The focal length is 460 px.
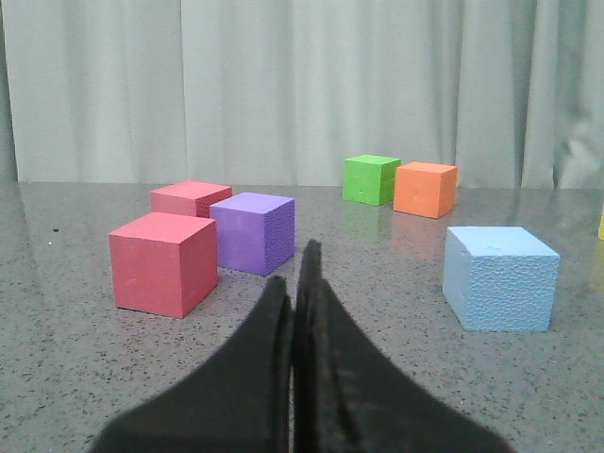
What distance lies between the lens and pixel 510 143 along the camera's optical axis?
74.0 cm

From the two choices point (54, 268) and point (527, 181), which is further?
point (527, 181)

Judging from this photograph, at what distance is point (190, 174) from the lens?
0.778 m

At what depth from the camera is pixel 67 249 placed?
487 mm

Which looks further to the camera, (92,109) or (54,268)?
(92,109)

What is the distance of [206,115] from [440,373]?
578 millimetres

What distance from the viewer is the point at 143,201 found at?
0.671 metres

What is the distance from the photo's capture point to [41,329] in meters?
0.333

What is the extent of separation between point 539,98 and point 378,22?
27.3cm

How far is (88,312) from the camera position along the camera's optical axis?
0.357 metres

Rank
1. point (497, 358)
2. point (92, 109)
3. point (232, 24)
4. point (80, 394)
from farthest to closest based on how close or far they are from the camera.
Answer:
point (92, 109) > point (232, 24) > point (497, 358) > point (80, 394)

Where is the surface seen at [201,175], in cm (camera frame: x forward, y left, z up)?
(77.8, 17.0, 5.1)

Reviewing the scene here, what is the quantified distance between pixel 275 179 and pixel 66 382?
1.736ft

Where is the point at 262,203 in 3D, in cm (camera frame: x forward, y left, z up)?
(44.0, 3.8, 0.2)

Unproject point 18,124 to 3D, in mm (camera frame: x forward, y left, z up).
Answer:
(767, 467, 134)

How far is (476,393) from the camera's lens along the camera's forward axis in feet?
0.883

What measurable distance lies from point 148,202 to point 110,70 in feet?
0.781

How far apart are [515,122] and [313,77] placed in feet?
1.068

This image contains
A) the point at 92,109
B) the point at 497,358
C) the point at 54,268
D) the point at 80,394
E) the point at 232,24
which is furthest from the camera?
the point at 92,109

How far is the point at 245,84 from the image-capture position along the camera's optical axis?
2.409 ft

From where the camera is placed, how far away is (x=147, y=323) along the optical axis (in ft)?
1.123

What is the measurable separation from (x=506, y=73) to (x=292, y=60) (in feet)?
1.071

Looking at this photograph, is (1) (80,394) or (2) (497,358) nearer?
(1) (80,394)
